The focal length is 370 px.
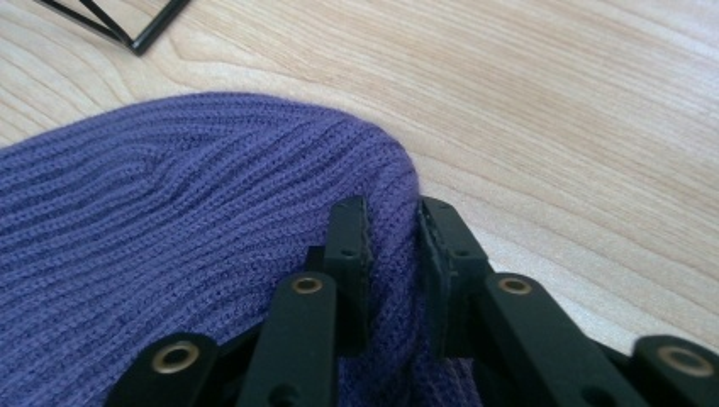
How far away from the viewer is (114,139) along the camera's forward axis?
121 millimetres

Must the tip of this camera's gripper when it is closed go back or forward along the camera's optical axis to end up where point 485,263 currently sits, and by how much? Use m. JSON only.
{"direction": "back", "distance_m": 0.038}

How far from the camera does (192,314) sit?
9.3 cm

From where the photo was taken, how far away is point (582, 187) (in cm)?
12.1

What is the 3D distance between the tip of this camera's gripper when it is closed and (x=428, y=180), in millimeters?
23

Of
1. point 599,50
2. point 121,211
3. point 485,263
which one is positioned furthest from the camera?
point 599,50

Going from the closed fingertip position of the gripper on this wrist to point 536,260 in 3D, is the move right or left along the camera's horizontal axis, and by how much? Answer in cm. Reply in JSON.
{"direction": "right", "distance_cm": 4.7}

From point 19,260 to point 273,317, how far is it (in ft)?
0.308

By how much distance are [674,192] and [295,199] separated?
0.120 meters

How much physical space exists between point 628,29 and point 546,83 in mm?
39

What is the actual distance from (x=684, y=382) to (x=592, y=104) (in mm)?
107

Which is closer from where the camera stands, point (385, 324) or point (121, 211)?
point (385, 324)

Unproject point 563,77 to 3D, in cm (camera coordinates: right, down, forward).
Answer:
(7.4, -4.6, 13.3)

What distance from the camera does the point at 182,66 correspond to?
0.150 meters

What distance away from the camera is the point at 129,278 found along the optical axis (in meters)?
0.099

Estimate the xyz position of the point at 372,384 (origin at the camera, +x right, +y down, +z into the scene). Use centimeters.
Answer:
(0.3, 4.2, 8.6)

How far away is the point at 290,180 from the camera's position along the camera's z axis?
0.109m

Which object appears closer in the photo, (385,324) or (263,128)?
(385,324)

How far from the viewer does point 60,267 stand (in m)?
0.104

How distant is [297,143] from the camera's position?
0.113 metres

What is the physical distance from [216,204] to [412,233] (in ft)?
0.189

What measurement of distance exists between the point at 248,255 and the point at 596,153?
0.116 meters

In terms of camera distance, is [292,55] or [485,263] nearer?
[485,263]

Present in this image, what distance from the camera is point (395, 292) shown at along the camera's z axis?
0.090m

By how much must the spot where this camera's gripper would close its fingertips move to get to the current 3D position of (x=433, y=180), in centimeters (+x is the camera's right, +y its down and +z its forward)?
(1.6, -1.4, 1.3)

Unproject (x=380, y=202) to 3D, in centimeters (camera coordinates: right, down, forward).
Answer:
(0.6, 0.0, 10.0)

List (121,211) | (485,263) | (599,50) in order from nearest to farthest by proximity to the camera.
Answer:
(485,263), (121,211), (599,50)
